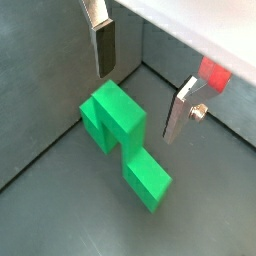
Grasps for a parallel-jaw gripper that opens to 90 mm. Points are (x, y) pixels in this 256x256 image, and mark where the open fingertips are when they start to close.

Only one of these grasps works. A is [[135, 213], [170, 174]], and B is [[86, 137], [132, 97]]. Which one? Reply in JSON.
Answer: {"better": "B", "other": "off_balance"}

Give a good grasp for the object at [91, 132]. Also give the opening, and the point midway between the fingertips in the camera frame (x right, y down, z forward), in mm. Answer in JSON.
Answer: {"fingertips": [[88, 134], [157, 127]], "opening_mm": 89, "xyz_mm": [-2, 2, 201]}

